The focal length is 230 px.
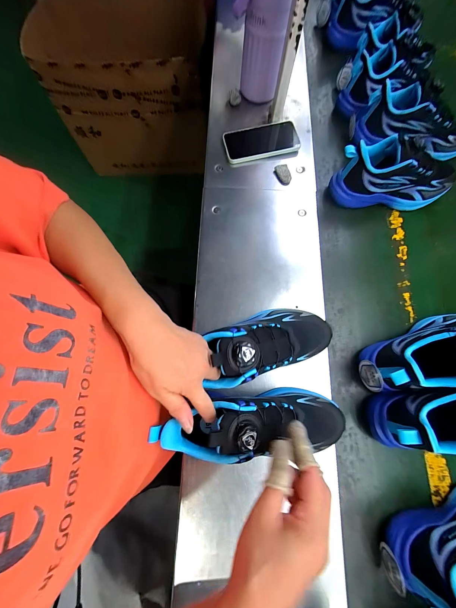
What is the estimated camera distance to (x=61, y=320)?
0.17 meters

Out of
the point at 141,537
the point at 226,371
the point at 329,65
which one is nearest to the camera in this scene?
the point at 226,371

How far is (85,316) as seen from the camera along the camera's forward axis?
19.2 cm

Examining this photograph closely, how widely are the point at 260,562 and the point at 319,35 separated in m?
1.12

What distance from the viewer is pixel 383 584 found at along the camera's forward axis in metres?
0.33

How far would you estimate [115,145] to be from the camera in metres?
1.20

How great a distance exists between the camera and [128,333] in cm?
22.6

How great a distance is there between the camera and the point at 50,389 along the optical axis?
149 millimetres

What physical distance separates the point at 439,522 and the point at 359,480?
99 mm

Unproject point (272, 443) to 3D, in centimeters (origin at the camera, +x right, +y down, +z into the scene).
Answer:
(4.4, 14.0, 22.6)

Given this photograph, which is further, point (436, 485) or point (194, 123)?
point (194, 123)

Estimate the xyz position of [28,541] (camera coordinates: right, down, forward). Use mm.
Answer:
(-107, 127, 119)

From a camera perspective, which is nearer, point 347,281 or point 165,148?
point 347,281

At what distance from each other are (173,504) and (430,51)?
1.51 meters

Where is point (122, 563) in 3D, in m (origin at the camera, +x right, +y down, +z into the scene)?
(-0.300, 0.736, 0.633)

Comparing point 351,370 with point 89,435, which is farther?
point 351,370

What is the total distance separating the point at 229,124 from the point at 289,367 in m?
0.54

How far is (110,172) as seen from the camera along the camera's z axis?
137.5 cm

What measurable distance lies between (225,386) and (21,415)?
198 mm

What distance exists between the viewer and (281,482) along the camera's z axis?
0.20 m

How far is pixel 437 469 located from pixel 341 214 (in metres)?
0.49

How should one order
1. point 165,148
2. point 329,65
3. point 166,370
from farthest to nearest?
point 165,148
point 329,65
point 166,370

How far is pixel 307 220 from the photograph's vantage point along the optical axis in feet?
1.54
